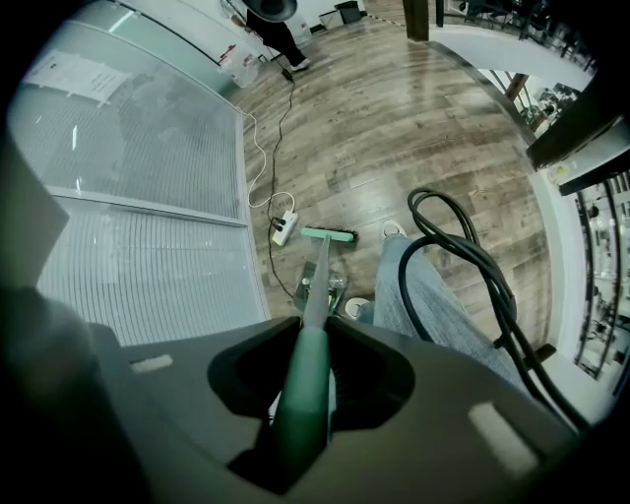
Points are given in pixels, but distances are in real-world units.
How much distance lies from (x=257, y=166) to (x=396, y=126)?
39.32 inches

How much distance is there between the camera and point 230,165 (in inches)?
40.04

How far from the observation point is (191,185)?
694 millimetres

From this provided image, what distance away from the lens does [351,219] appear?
2.448 feet

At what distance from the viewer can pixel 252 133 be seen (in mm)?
1114

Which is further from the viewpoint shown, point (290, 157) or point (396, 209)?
point (290, 157)

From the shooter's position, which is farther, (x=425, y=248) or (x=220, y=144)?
(x=220, y=144)

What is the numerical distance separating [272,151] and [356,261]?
99.7cm

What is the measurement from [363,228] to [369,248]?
102 millimetres

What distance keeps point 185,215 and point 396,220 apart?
1.05 m

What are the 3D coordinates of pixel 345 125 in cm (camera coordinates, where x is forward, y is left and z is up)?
(76.6, -18.2, 75.5)

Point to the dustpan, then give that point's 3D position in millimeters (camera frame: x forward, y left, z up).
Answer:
(338, 283), at (767, -118, -187)

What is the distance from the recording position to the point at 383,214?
0.68 m

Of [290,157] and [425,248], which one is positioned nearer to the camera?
[425,248]

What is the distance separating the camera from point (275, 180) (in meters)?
0.96

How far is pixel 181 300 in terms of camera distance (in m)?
0.53

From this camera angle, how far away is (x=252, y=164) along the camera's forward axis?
1.08 meters

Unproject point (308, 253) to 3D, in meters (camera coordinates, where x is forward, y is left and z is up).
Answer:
(0.843, 0.039, -0.034)
